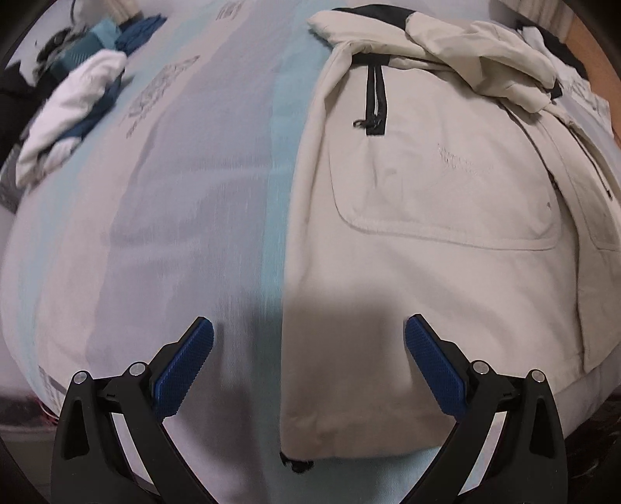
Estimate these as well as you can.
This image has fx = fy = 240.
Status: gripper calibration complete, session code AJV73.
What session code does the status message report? The session code is AJV73.
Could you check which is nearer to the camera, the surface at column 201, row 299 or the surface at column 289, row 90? the surface at column 201, row 299
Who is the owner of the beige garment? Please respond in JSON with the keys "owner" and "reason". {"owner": null, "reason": "The photo does not show who owns the garment."}
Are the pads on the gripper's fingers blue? Yes, they are blue.
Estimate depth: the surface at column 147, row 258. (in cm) 14.0 cm
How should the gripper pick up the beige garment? Pinch a fold of the fabric gently and lift it slowly, keeping clear of the zippers.
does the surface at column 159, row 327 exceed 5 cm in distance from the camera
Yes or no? yes
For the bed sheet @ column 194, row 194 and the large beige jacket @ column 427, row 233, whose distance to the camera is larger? the bed sheet
